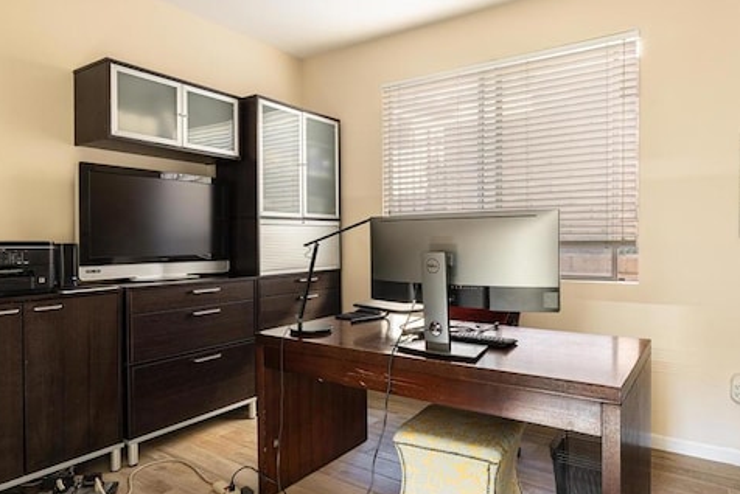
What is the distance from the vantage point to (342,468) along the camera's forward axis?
7.99ft

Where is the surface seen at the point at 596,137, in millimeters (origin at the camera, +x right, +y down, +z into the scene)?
(1339, -646, 2789)

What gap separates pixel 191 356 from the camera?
2802 millimetres

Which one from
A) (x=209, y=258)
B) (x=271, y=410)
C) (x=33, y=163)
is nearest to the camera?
(x=271, y=410)

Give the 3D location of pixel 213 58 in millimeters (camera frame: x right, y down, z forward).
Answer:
(-1088, -1326, 3526)

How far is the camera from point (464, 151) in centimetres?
331

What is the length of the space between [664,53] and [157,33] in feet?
9.93

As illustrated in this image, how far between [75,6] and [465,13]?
2.32 metres

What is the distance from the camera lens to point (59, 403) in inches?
90.9

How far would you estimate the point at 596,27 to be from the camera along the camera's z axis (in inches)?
109

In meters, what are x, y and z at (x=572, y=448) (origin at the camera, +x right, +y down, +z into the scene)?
(0.79, 0.79, 1.82)

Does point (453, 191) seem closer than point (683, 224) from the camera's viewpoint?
No

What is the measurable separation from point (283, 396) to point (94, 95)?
1.89 meters

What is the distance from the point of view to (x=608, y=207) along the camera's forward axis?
9.05ft

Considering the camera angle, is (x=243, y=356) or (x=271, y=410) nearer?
(x=271, y=410)

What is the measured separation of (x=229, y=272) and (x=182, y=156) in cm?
81

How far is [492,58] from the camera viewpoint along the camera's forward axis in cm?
317

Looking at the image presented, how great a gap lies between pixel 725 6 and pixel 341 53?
8.45ft

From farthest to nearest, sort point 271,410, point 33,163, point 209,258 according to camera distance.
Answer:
point 209,258
point 33,163
point 271,410

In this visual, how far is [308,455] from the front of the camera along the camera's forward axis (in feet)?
7.76

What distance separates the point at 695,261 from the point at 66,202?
3422 mm

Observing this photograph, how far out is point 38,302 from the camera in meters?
2.24
